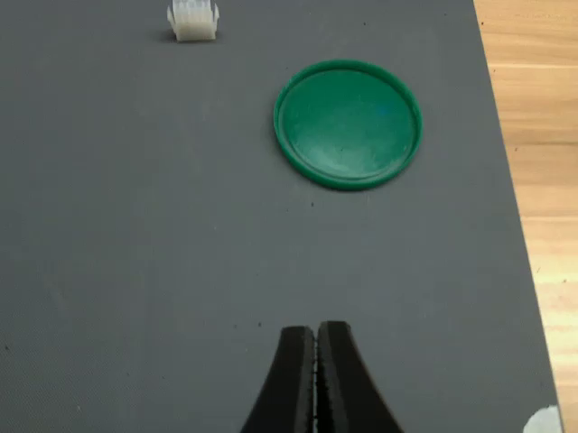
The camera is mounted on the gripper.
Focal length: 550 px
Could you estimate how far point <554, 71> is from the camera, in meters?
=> 0.347
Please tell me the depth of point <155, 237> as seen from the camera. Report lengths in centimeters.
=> 28.8
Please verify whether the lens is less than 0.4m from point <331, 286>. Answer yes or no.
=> Yes
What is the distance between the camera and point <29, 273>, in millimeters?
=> 279
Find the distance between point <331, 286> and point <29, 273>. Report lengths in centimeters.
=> 15.3
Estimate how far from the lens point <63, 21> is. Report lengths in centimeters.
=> 35.1
